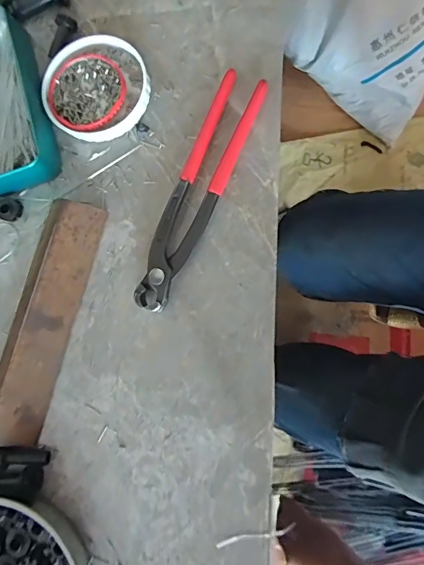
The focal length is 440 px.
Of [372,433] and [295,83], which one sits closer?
[372,433]

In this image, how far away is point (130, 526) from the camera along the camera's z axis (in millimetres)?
344

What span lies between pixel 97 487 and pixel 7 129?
0.286m

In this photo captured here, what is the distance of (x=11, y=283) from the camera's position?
0.370 m

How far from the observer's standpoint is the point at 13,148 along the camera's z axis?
35.5 cm

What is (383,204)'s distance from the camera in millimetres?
531

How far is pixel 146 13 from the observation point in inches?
14.31

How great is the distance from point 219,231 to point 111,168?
10.7cm

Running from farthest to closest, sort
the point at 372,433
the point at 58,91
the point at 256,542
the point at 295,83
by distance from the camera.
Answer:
1. the point at 295,83
2. the point at 372,433
3. the point at 58,91
4. the point at 256,542

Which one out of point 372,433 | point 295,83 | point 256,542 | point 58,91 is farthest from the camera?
point 295,83

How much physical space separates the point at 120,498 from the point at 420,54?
3.455 feet

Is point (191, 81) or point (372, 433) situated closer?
point (191, 81)

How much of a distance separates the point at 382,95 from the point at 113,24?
830 mm

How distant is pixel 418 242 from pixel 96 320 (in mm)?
371

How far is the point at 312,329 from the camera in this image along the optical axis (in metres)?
1.089

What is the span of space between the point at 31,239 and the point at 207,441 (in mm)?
211

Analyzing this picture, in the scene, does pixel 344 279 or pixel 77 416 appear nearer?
pixel 77 416

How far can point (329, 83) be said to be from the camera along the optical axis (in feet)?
3.381

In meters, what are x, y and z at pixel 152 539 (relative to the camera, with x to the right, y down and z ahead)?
(-0.041, 0.176, 0.342)

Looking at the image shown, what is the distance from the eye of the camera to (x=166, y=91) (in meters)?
0.356

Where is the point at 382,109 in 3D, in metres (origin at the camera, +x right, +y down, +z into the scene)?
(0.424, -0.432, 1.028)

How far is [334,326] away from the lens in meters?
1.094

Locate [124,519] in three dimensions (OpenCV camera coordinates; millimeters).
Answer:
(-61, 164, 345)
